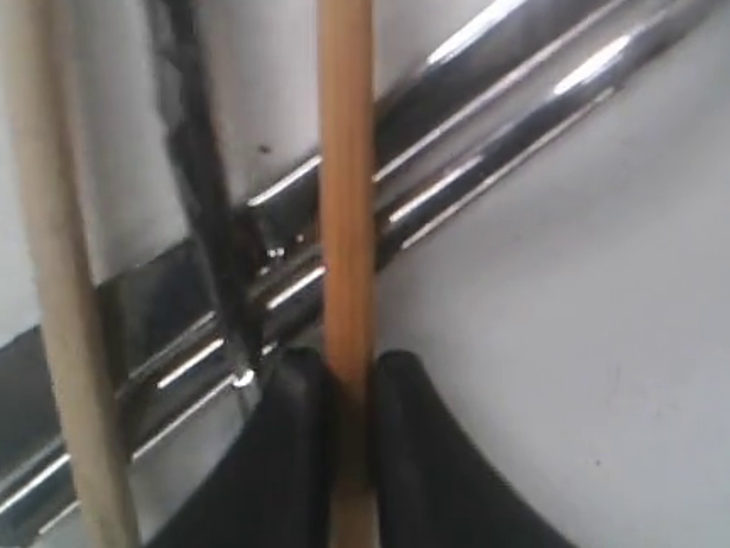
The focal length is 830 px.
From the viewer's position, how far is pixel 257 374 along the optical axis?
128 mm

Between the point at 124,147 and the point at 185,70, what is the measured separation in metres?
0.015

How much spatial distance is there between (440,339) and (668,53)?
0.054 m

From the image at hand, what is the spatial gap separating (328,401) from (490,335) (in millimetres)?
33

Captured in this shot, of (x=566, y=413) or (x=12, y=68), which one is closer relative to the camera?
(x=12, y=68)

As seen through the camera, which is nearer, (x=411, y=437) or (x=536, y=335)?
(x=411, y=437)

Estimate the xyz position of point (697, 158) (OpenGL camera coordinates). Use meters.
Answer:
(0.050, 0.017, -0.126)

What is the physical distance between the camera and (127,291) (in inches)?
4.89

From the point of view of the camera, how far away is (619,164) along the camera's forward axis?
0.413 ft

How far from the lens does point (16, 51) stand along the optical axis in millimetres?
110

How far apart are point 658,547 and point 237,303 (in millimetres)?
89

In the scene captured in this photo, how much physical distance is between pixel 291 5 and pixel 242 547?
2.86 inches

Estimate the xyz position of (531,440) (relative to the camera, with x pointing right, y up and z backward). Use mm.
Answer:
(28, -28, -143)

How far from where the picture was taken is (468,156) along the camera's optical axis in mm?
120

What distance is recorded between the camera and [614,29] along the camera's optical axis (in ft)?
0.378

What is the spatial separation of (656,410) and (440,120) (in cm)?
6.3

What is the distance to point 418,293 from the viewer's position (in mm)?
132

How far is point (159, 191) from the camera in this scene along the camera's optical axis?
123 millimetres

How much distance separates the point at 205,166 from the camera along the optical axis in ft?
0.393

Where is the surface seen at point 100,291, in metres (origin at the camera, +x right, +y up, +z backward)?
(-0.040, -0.003, -0.125)

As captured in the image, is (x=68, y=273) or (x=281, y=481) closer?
(x=281, y=481)
